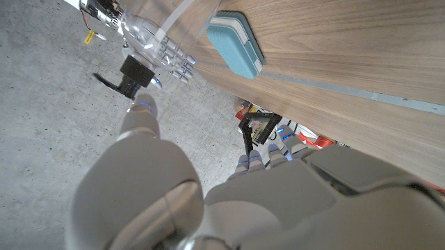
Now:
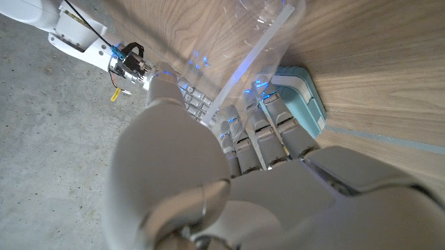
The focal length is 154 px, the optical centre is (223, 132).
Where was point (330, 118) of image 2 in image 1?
[267, 64]
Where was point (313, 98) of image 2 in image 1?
[249, 41]
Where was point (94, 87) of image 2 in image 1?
[52, 20]
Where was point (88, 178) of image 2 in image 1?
[56, 120]
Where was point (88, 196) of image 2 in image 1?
[58, 139]
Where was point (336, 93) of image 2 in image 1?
[265, 39]
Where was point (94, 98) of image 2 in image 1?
[53, 33]
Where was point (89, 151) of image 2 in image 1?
[53, 92]
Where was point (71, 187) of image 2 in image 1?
[38, 128]
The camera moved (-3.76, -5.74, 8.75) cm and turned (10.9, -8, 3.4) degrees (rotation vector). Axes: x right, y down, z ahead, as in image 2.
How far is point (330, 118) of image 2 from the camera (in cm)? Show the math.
Same point in image 1: (267, 64)
Lens distortion: small, but non-square pixels can throw off triangulation
Estimated depth ≈ 25.2 cm
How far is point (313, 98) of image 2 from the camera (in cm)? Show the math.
Same point in image 1: (249, 41)
Lens distortion: small, but non-square pixels can throw off triangulation
Estimated depth ≈ 19.6 cm
